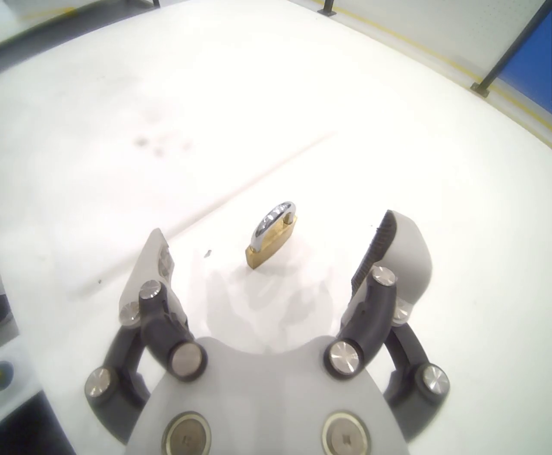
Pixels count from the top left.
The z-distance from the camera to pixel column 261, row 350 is 142 millimeters.
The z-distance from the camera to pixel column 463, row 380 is 138 millimeters.
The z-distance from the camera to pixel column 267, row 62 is 300 millimeters.
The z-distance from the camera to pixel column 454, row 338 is 152 millimeters.
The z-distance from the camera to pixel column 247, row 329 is 147 millimeters.
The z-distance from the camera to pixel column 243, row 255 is 171 millimeters.
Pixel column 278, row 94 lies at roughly 268 millimeters from the camera.
